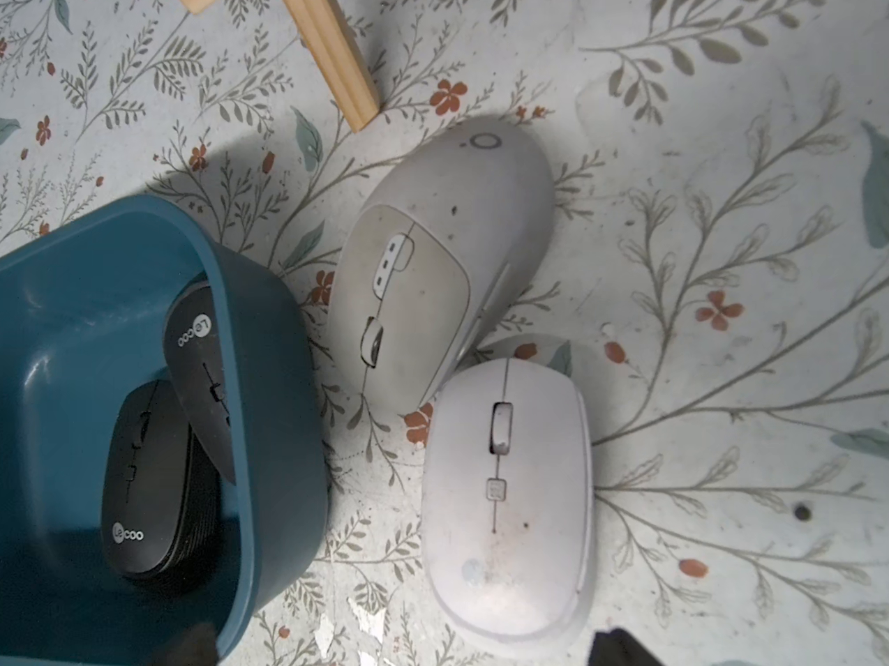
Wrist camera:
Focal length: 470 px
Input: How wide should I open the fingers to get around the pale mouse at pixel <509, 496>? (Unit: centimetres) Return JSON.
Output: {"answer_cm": 5.6}
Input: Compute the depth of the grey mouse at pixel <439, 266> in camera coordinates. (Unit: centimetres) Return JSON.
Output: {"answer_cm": 15.3}
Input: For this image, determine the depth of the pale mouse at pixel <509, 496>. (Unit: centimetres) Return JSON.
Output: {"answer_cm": 15.3}
